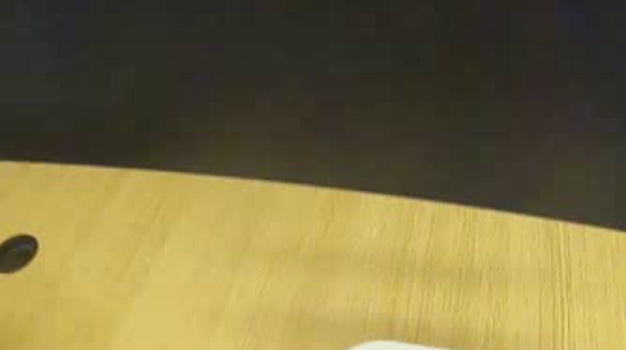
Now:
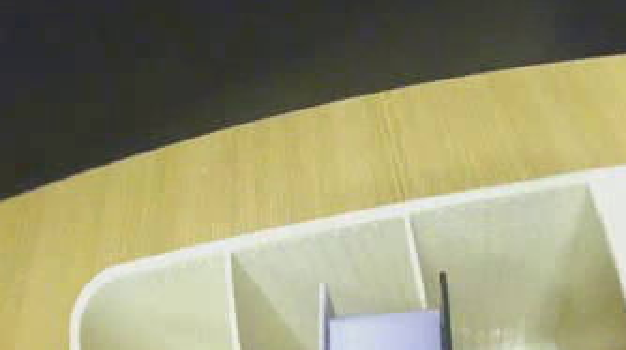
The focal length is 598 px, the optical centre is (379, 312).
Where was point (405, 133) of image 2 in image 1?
[574, 267]
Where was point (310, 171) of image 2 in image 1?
[480, 272]
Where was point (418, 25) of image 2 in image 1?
out of view
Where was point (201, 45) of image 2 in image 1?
[451, 121]
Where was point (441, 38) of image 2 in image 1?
out of view
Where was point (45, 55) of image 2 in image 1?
[302, 64]
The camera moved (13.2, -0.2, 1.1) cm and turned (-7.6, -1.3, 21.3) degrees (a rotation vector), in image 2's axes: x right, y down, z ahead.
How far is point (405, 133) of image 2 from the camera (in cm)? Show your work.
In image 1: (574, 267)
Lens distortion: too large to triangulate
Depth by eye: about 52.0 cm
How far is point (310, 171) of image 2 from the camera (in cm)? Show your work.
In image 1: (480, 272)
Lens distortion: too large to triangulate
Depth by eye: about 51.6 cm
